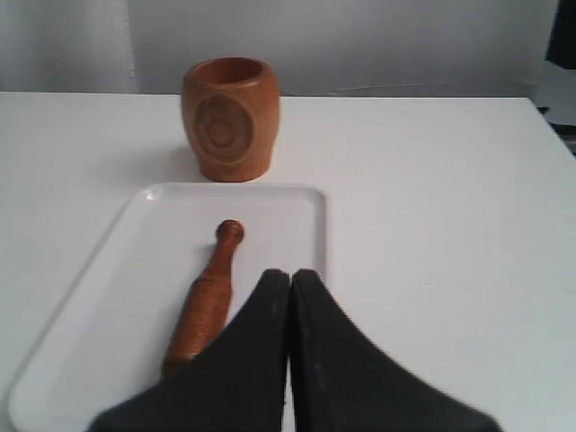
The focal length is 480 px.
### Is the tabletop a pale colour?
Yes, it's white.

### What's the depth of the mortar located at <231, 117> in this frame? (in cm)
47.7

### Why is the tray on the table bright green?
The tray isn't green; it's white or very light grey.

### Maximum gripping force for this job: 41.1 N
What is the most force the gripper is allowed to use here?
41.1 N

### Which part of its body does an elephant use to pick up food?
An elephant picks up food with its trunk.

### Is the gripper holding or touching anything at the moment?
The gripper doesn't appear to be holding anything.

